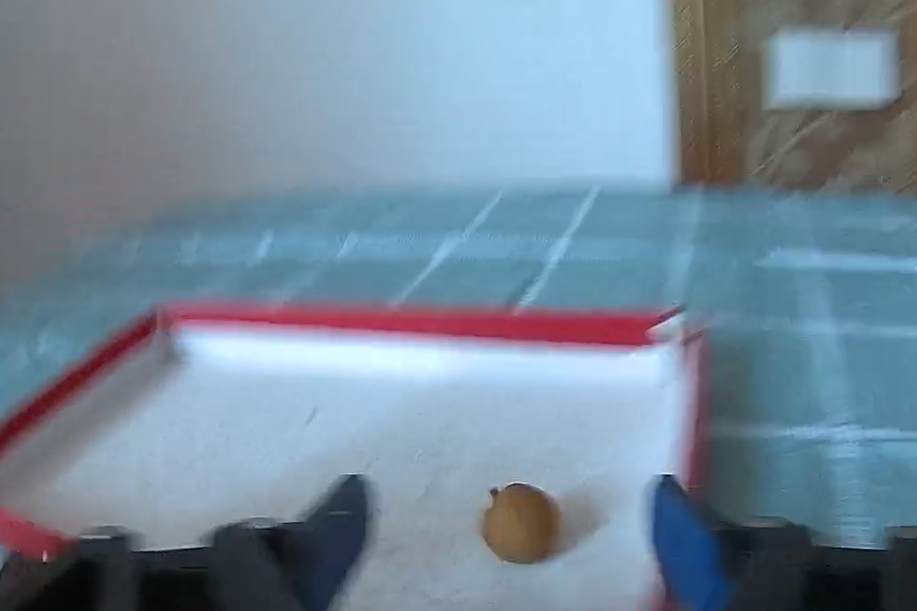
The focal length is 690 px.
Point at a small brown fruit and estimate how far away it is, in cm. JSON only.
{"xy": [521, 522], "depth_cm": 22.2}
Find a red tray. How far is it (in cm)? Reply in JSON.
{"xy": [336, 318], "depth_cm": 36.5}
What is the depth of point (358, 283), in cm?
47.8
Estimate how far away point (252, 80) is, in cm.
86.9
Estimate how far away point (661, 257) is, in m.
0.47
